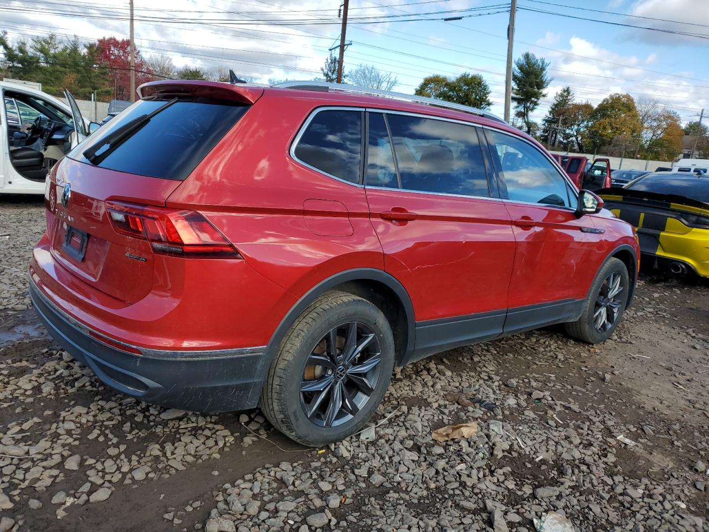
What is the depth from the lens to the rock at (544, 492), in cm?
255.9
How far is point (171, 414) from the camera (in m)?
2.938
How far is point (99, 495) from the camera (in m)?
2.266
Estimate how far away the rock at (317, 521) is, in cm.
224.0
